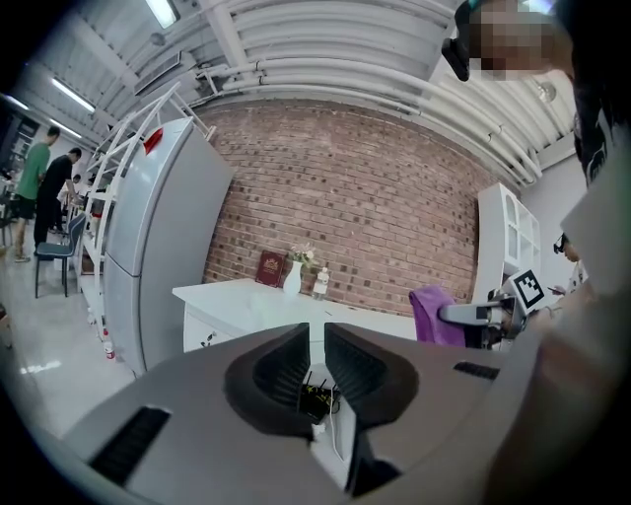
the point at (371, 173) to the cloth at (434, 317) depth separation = 835 mm.
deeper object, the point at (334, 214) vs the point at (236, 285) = The point at (334, 214).
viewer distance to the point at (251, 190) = 1059 mm.
